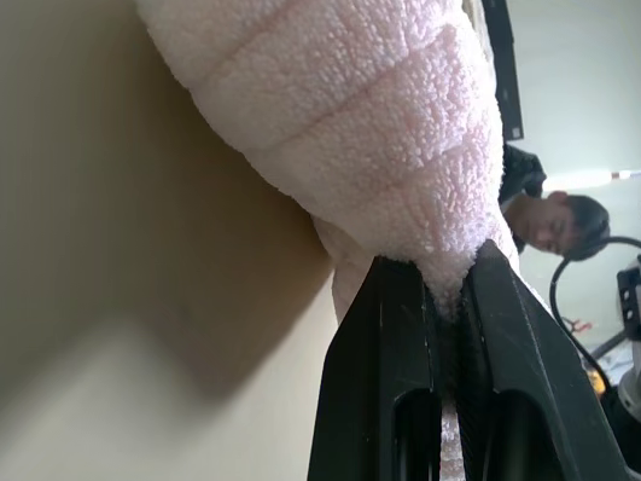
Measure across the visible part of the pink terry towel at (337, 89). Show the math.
Physical size ≈ 3.9 cm
Edge pixels: (234, 147), (467, 17)
Size in pixels = √((467 − 234)² + (147 − 17)²) = 267 px
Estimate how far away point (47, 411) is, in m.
0.063
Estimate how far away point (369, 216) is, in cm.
7.1
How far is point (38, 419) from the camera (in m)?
0.062
